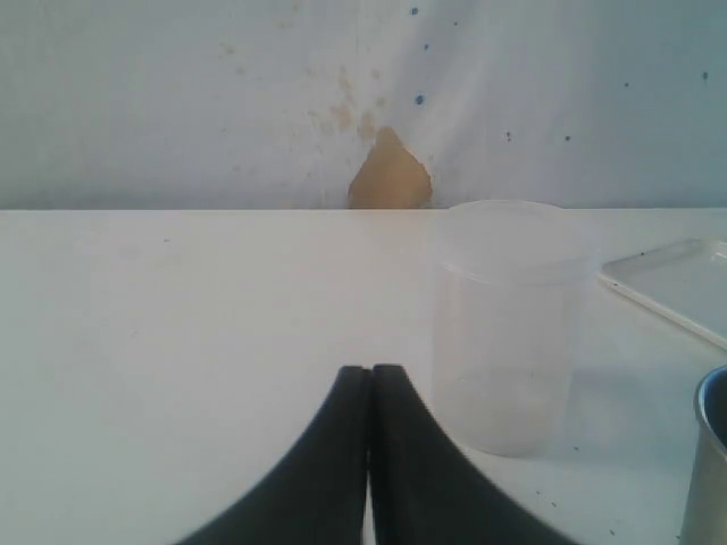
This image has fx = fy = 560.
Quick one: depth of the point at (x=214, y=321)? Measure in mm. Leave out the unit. 432
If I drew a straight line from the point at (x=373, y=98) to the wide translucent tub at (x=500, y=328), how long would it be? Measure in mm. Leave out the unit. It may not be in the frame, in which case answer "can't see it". 365
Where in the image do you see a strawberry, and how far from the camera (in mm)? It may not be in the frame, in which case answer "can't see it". can't see it
